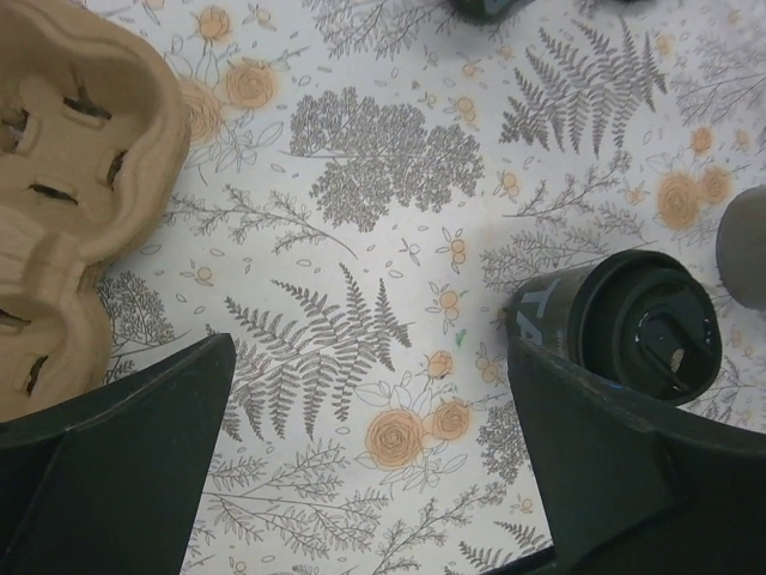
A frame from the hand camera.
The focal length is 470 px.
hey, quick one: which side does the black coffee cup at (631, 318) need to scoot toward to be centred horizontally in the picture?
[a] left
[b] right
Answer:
[a] left
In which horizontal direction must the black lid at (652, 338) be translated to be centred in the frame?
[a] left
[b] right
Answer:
[a] left
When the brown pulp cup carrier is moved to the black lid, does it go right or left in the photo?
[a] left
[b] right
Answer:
[b] right
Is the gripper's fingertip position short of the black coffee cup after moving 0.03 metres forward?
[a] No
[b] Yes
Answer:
[b] Yes
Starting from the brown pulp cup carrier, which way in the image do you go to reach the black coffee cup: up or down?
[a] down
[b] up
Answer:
[a] down
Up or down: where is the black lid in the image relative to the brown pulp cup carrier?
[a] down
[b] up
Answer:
[a] down
